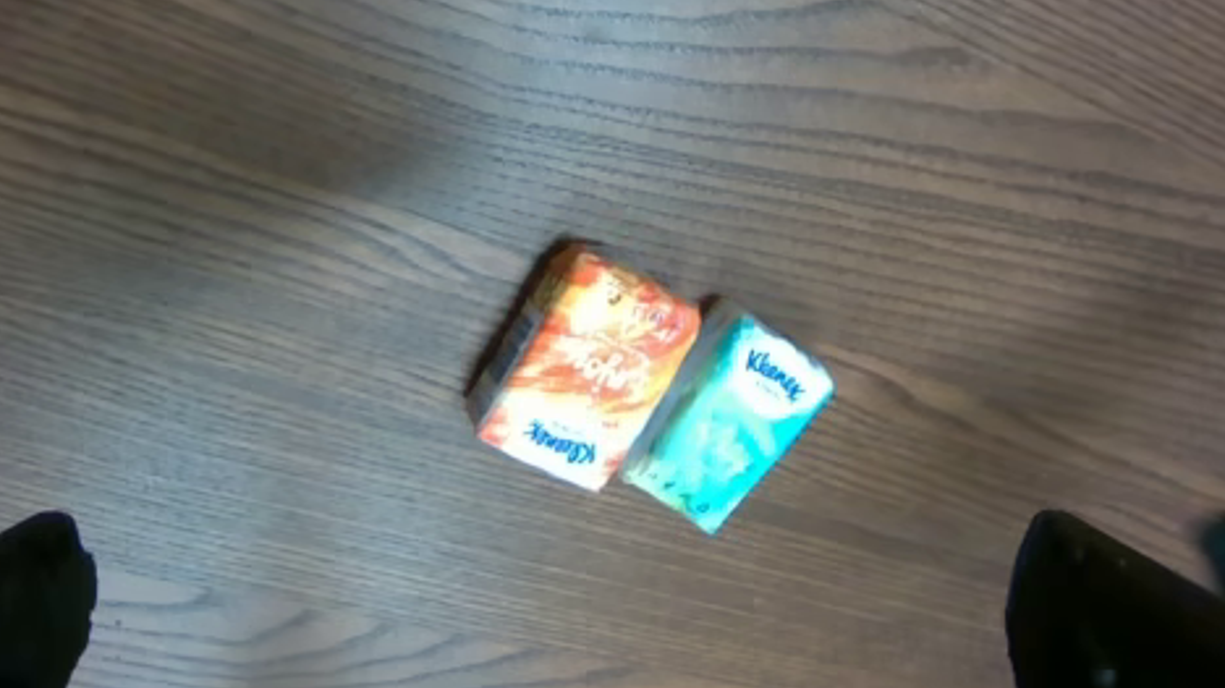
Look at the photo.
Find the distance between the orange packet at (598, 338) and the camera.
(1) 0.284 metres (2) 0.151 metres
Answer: (1)
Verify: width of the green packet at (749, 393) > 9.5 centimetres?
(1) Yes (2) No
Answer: (2)
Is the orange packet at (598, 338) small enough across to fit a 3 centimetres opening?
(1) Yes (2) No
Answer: (2)
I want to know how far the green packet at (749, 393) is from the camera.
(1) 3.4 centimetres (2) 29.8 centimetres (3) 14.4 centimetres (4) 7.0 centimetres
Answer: (2)
